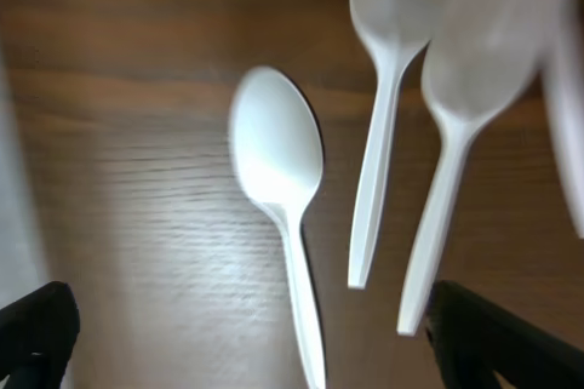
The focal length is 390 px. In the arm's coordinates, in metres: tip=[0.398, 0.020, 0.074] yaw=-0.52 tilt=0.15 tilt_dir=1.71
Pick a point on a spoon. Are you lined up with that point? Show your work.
Spoon: at (276, 152)
Where the gripper would land: (263, 190)
Gap right in the image ≈ 0.005 m
Gap up in the image ≈ 0.018 m
Image right, in the arm's axes = (cos(yaw), sin(yaw)) = (cos(-0.52), sin(-0.52)) = (0.868, -0.497)
Image up, in the arm's axes = (-sin(yaw), cos(yaw)) = (0.497, 0.868)
Move = gap right × image right + gap up × image up = 0.005 × (0.868, -0.497) + 0.018 × (0.497, 0.868) = (0.013, 0.013) m
New position = tip + move = (0.398, 0.020) + (0.013, 0.013) = (0.411, 0.033) m
Distance to move = √(0.013² + 0.013²) = 0.018 m
Lined up (within 0.02 m)? 0.018 < 0.02, so yes
